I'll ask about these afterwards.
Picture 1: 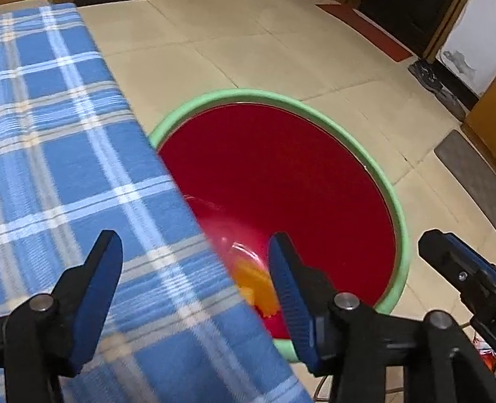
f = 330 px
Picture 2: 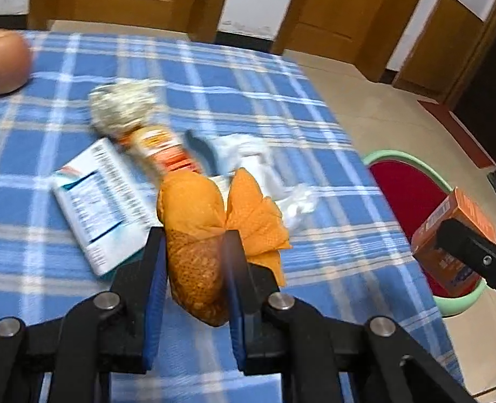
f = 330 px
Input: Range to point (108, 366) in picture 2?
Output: 0.06 meters
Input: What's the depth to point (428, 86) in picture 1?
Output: 1.87 meters
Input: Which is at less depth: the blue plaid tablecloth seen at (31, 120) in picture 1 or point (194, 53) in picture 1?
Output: The blue plaid tablecloth seen at (31, 120) in picture 1
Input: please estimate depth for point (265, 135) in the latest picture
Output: 0.35 meters
